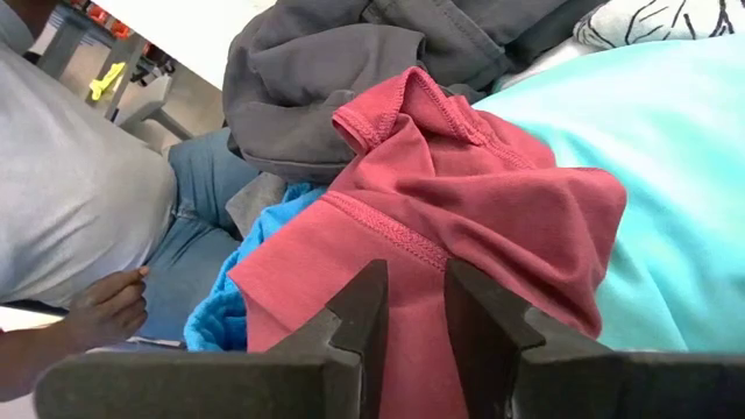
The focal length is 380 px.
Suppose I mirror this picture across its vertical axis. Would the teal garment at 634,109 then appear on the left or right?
left
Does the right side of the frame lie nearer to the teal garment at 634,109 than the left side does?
yes
